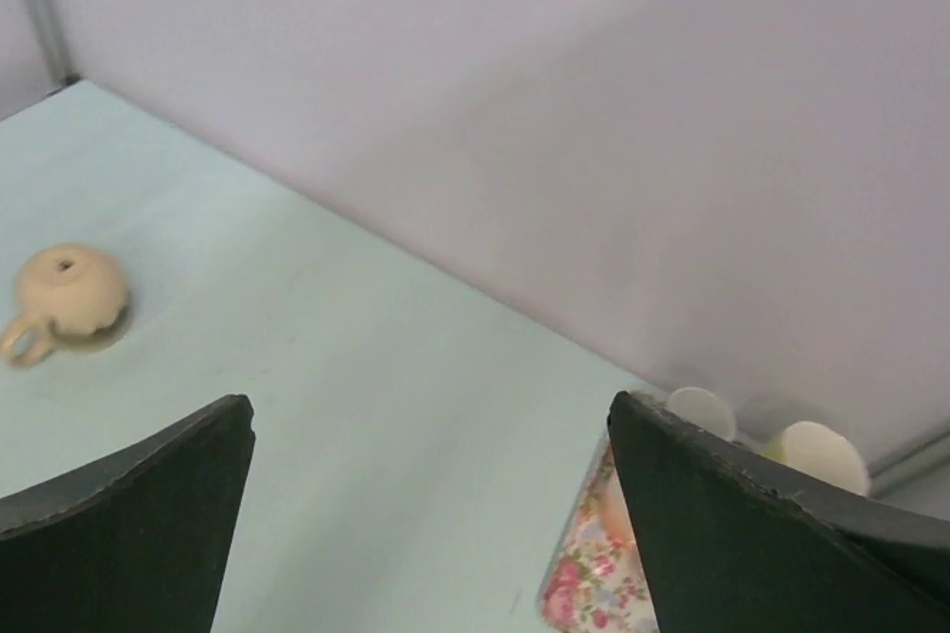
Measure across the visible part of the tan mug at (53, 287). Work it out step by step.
Actual size: about 9.4 cm
Edges: (42, 251), (72, 347)
Apparent size = sqrt((72 - 42)^2 + (347 - 251)^2) = 101 px
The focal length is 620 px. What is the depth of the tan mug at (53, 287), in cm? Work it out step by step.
Distance from the camera = focal length * actual size / apparent size = 620 * 9.4 / 101 = 57.7 cm
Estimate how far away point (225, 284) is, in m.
0.705
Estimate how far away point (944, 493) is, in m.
0.574
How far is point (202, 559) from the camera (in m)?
0.117
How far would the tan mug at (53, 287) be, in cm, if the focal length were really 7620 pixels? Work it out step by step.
Distance from the camera = focal length * actual size / apparent size = 7620 * 9.4 / 101 = 709.2 cm
